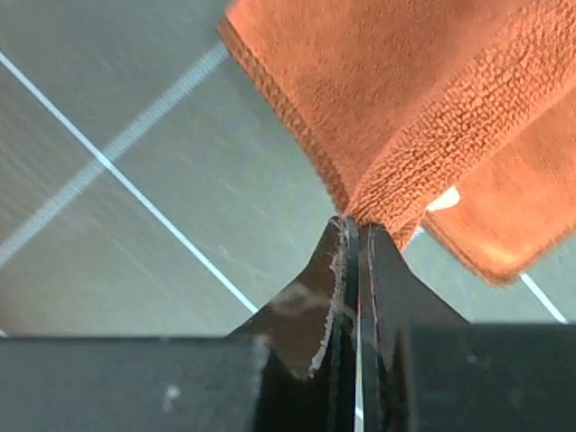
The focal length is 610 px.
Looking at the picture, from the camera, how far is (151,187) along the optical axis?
27.0 cm

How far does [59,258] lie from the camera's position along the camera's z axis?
292 mm

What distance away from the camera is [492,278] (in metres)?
0.26

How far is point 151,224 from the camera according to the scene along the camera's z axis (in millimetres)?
277

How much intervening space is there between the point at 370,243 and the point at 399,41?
112 millimetres

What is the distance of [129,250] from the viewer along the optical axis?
0.28m

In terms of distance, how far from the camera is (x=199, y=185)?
0.872 feet

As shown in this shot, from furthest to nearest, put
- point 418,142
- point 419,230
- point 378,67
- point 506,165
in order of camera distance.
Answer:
point 419,230
point 506,165
point 378,67
point 418,142

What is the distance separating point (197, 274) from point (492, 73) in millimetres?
186

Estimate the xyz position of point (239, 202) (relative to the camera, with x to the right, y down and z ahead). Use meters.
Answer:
(-0.020, -0.006, 0.266)

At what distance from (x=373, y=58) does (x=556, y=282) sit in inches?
5.10

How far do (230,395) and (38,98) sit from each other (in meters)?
0.26

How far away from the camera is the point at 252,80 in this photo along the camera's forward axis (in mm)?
238

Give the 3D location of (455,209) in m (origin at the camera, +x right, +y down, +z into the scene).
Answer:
(0.068, -0.003, 0.242)

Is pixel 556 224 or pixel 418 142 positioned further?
pixel 556 224

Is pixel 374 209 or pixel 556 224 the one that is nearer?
pixel 374 209

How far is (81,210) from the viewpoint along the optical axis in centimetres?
28.0

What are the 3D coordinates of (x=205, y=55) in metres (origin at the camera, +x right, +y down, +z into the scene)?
(-0.032, -0.064, 0.242)

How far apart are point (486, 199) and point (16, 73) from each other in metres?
0.20

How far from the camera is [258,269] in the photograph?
277 millimetres

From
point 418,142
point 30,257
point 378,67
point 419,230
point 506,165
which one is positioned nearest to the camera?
point 418,142

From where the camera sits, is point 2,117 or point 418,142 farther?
point 2,117

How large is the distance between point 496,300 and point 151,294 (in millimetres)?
155
